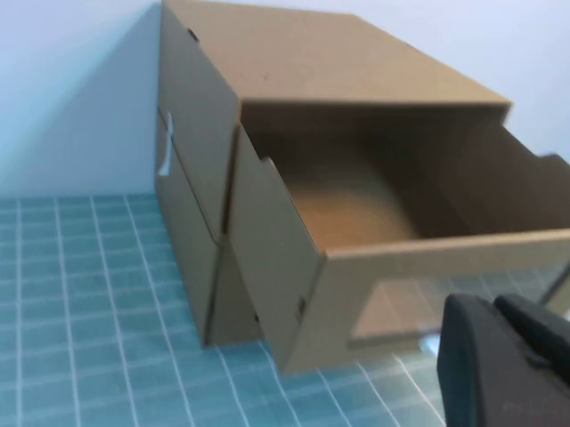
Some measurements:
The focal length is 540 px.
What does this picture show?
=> A brown, box-like cabinet with its drawer pulled open stands on a teal surface marked with a light grid, in front of a pale wall, with part of a dark gripper at the lower right.
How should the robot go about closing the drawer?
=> Push gently on the middle of its front panel so that it slides straight in.
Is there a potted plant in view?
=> No, there isn't one.
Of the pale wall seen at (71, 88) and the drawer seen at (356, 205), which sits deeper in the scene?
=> The pale wall.
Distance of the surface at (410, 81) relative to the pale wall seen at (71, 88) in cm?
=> About 40.7 centimeters.
